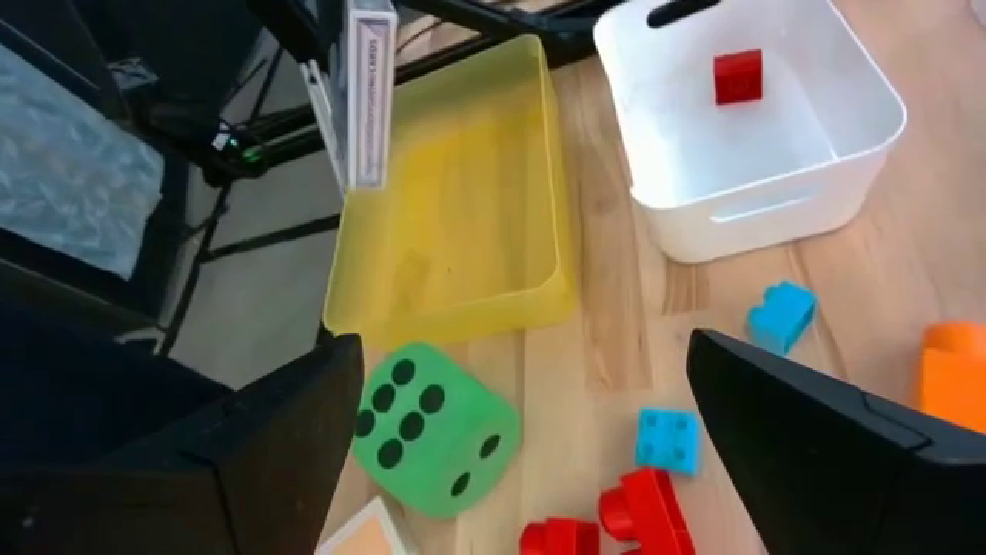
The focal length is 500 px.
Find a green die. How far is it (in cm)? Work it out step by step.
Position in the image: (436, 444)
Edges: (388, 490), (471, 377)
Span in the image = √((471 − 388)² + (490 − 377)²) = 140 px
Real span ≈ 7.6 cm
Depth = focal length × real span ÷ span in the image = 500 × 7.6 ÷ 140 = 27.1 cm
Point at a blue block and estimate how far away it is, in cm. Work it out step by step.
Position in the image: (669, 438)
Edges: (638, 438), (698, 443)
Span in the image = √((698 − 638)² + (443 − 438)²) = 60 px
Real span ≈ 3.2 cm
Depth = focal length × real span ÷ span in the image = 500 × 3.2 ÷ 60 = 26.7 cm
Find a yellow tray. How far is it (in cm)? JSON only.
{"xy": [453, 264], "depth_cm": 43.4}
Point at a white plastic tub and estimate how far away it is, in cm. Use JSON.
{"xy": [737, 202], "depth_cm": 27.7}
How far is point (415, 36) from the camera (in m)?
0.633
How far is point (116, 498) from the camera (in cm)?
4.4
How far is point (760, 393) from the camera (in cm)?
8.4
